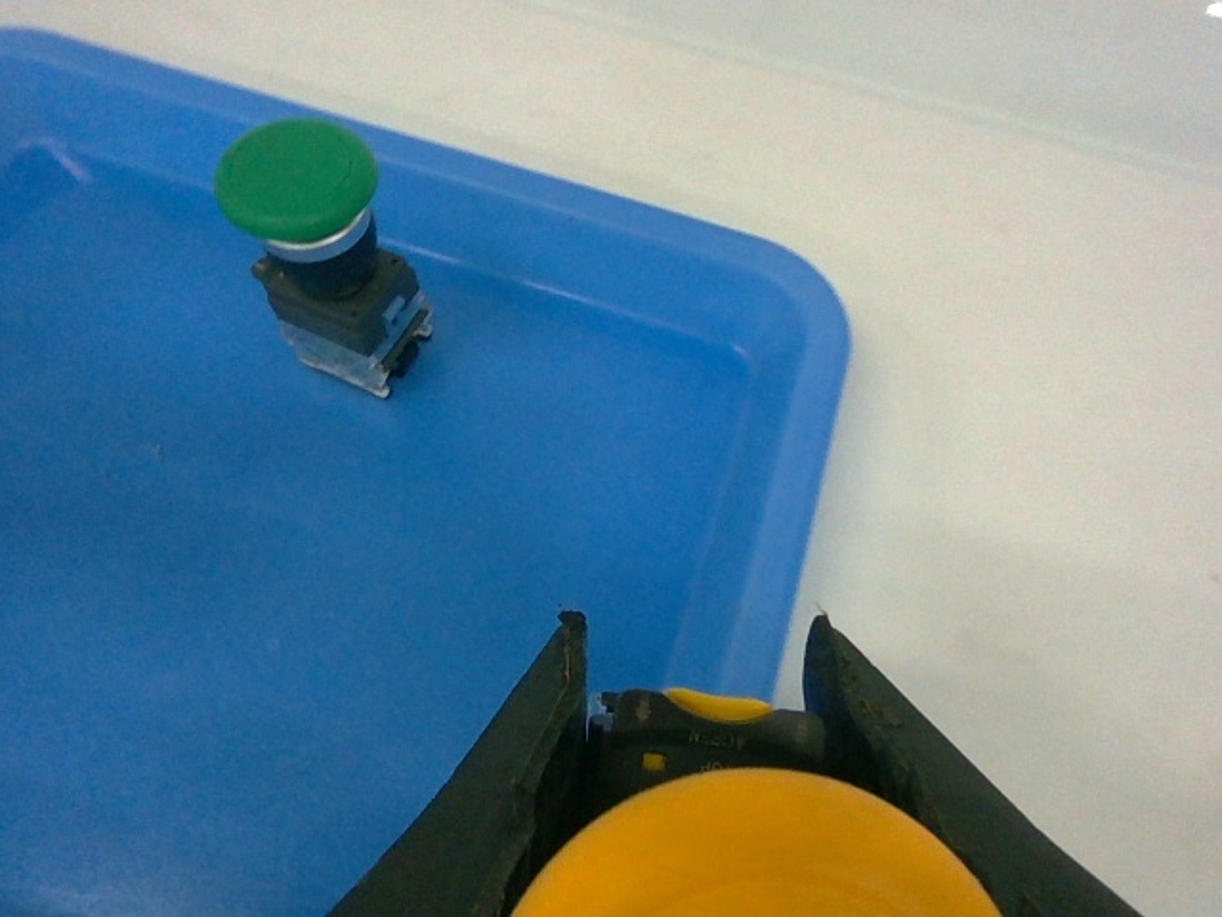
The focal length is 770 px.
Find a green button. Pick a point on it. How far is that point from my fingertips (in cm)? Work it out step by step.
Where the fingertips would meet: at (694, 650), depth ≈ 10.1 cm
Green button: at (294, 180), depth ≈ 18.4 cm
Forward = object depth - fingertip depth = 18.4 - 10.1 = 8.3 cm
Right of the fingertips ≈ -8.9 cm
Down from the fingertips ≈ -9.5 cm
Total distance = √(forward² + right² + down²) = √(8.3² + (-8.9)² + (-9.5)²) = 15.4 cm
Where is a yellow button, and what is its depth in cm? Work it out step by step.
Pixel: (718, 707)
Edge pixels: (671, 700), (768, 714)
Size in the image = √((768 - 671)² + (714 - 700)²) = 98 px
Physical size ≈ 1.1 cm
Depth = focal length · physical size / size in the image = 770 · 1.1 / 98 = 8.6 cm
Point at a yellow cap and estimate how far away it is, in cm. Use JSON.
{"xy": [749, 841], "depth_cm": 6.2}
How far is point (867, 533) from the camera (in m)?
0.238
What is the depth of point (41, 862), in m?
0.182
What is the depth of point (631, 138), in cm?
31.4
